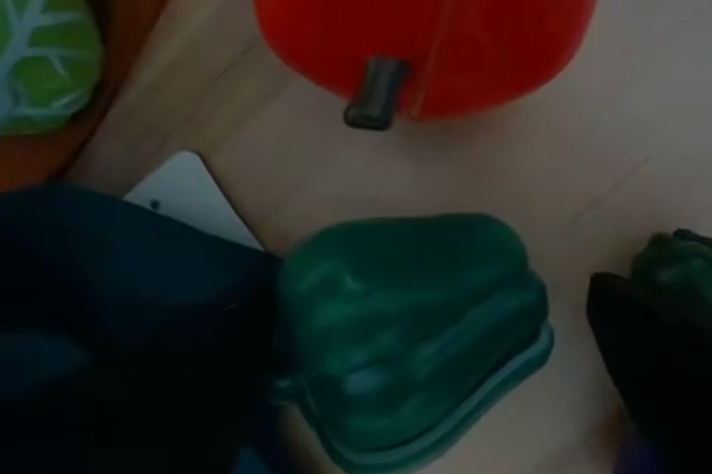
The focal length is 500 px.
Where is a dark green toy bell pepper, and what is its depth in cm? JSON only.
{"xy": [410, 334], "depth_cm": 8.2}
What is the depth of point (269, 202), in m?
0.116
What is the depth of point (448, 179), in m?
0.110
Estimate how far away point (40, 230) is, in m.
0.110
